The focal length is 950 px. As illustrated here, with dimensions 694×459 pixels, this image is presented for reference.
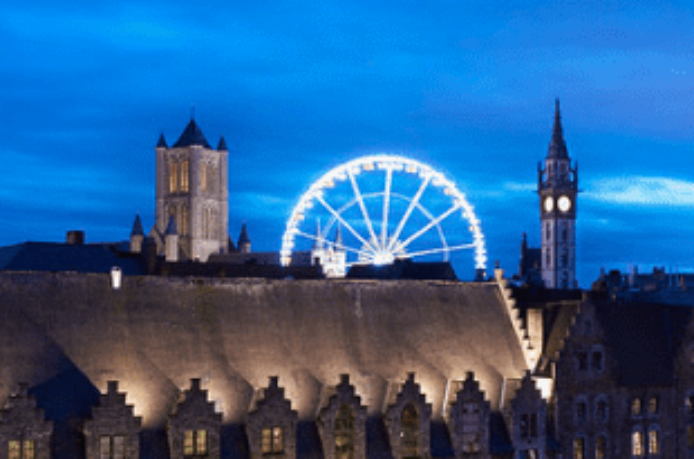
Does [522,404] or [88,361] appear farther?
[522,404]

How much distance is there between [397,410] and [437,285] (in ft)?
41.8

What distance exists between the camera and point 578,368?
61.5m

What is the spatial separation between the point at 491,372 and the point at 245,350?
16.7 metres

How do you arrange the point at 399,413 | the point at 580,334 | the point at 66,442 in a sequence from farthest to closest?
the point at 580,334 → the point at 399,413 → the point at 66,442

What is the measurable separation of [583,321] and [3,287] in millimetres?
35853

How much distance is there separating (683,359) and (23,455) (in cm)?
4768

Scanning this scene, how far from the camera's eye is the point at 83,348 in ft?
158

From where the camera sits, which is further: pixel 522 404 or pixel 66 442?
pixel 522 404

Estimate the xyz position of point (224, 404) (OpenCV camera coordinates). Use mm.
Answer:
(-6549, 9378, 50019)

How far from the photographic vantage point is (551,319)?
62.7m

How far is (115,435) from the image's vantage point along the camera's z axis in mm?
44338

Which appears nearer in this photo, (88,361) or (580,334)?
(88,361)

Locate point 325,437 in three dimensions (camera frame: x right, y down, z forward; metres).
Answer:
(-1.17, 11.15, 50.22)

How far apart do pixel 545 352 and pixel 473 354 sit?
501cm

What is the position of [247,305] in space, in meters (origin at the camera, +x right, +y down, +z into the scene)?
(-5.85, 4.49, 54.83)

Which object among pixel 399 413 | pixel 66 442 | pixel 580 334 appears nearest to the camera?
pixel 66 442

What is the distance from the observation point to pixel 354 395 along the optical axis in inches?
2014

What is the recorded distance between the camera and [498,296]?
65.1 metres

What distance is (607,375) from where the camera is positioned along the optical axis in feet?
208

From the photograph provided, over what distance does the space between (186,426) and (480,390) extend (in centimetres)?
1825

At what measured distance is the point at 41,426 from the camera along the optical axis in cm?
4250

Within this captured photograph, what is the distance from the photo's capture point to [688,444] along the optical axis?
2728 inches
